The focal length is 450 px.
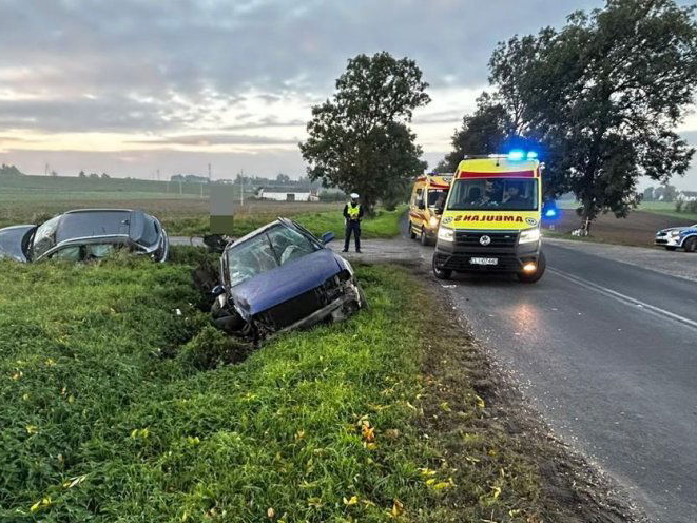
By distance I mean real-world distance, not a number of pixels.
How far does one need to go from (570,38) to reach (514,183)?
2247cm

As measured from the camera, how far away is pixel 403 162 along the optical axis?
1293 inches

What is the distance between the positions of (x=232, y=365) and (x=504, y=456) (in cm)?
292

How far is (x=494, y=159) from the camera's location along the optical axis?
10.4 meters

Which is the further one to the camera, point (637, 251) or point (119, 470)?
point (637, 251)

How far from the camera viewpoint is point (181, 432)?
343 cm

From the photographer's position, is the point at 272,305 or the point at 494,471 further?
the point at 272,305

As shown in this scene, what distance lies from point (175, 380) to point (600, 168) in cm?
2961

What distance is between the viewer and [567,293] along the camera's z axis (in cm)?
895

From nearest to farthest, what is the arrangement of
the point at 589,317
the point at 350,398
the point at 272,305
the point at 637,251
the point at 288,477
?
1. the point at 288,477
2. the point at 350,398
3. the point at 272,305
4. the point at 589,317
5. the point at 637,251

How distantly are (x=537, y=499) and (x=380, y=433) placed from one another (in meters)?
1.11

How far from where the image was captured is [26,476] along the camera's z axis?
115 inches

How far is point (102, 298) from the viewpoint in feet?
21.3

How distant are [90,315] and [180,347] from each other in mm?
1258

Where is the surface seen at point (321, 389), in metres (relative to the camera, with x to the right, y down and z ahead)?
(-0.23, 1.11, 3.94)

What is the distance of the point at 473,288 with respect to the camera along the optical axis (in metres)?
9.43

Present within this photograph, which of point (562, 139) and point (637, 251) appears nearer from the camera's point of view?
point (637, 251)

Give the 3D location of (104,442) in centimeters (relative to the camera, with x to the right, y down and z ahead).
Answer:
(-174, 129, 329)

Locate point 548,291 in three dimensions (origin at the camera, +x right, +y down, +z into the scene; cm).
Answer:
(412, 62, 911)

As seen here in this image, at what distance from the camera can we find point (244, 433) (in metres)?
3.36

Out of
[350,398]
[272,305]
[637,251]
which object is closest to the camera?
[350,398]

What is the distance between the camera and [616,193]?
26868mm

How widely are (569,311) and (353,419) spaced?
18.0 ft
